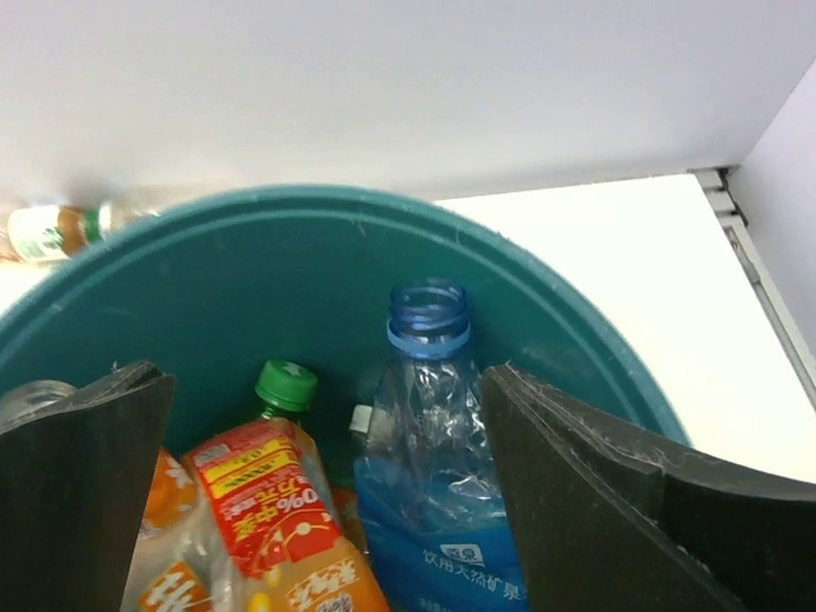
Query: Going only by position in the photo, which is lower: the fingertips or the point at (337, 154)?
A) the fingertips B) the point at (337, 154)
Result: A) the fingertips
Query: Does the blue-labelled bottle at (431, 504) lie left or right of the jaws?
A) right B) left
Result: A) right
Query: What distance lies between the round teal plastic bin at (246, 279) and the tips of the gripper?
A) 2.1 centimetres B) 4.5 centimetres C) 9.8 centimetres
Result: C) 9.8 centimetres
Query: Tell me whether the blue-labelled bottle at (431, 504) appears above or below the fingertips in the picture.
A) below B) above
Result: A) below
